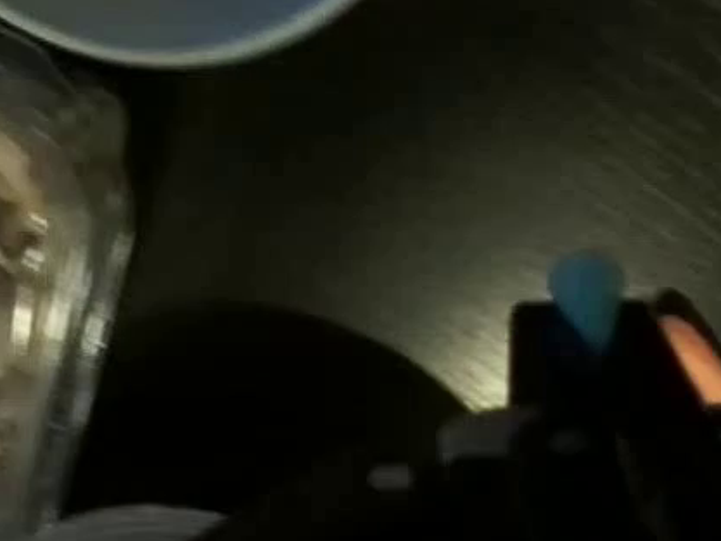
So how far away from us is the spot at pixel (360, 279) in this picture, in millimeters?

311 millimeters

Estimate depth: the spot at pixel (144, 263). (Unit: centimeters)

32 centimeters

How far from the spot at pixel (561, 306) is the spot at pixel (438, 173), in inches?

5 inches

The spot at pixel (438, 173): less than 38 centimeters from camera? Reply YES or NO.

YES

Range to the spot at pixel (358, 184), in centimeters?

30 centimeters

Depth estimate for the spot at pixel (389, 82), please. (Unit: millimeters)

288 millimeters

